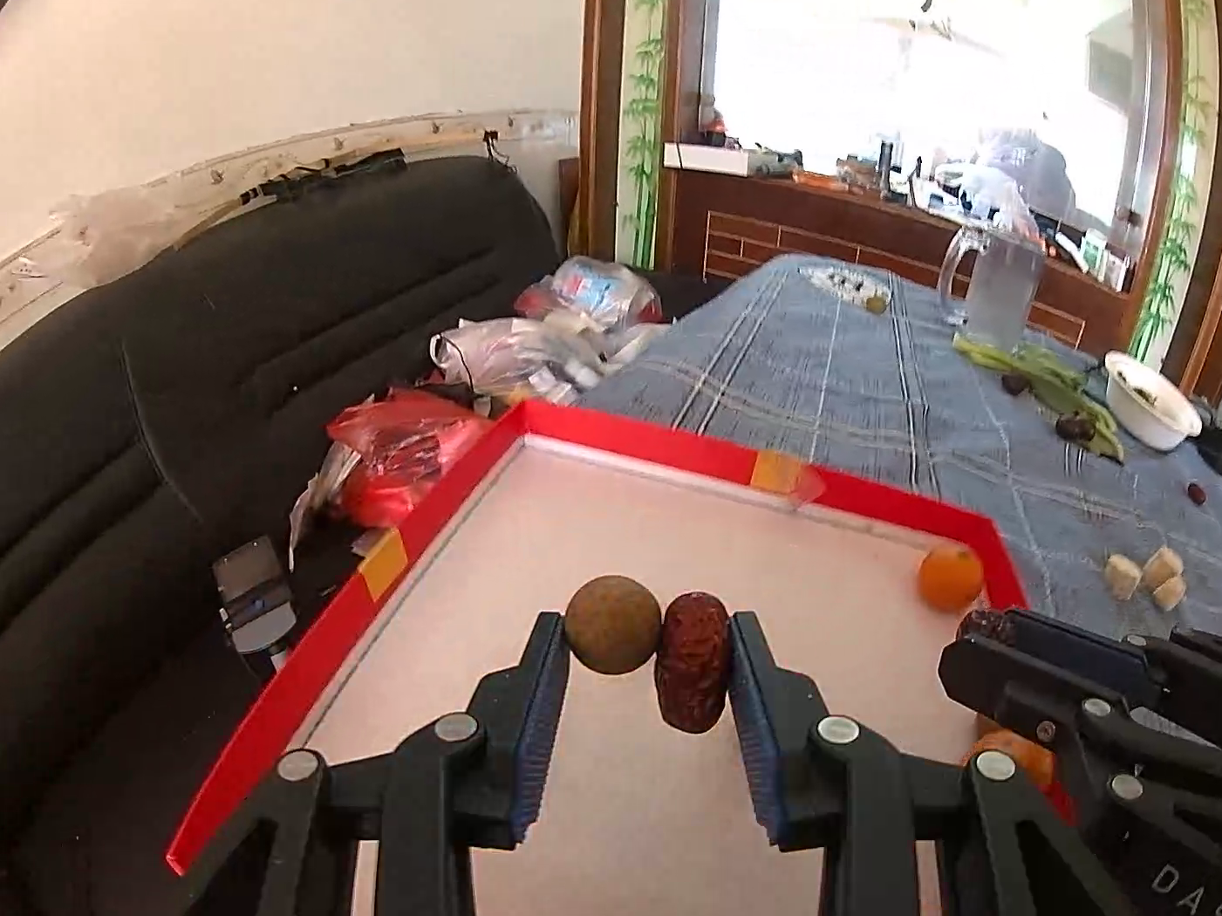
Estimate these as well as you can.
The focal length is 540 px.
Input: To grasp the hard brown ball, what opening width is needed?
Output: 20 mm.
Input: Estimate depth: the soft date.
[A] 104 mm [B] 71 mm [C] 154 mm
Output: [A] 104 mm
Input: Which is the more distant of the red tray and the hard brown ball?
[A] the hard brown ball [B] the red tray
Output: [B] the red tray
